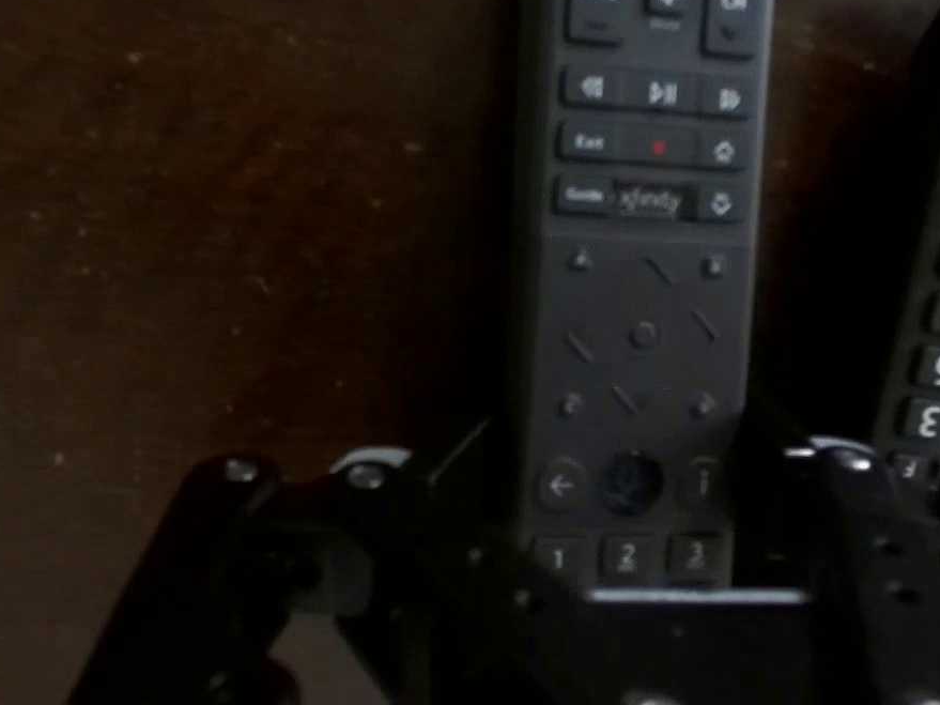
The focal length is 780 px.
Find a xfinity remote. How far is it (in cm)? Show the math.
Location: (646, 5)
Edges: (514, 254), (753, 263)
Span in pixels = sqrt((753 - 514)^2 + (263 - 254)^2) = 239 px
Physical span ≈ 4.4 cm
Depth = focal length * physical span / span in pixels = 780 * 4.4 / 239 = 14.4 cm
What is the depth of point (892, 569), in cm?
9.2
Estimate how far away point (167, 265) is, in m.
0.140
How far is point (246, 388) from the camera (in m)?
0.147
